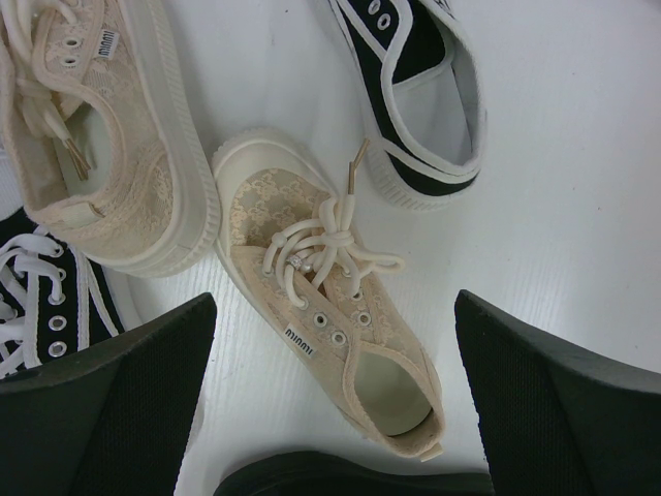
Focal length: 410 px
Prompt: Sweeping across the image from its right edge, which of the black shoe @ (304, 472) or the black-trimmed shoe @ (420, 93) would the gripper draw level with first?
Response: The black-trimmed shoe

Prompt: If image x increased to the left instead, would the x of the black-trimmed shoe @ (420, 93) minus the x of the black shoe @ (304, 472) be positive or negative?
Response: Negative

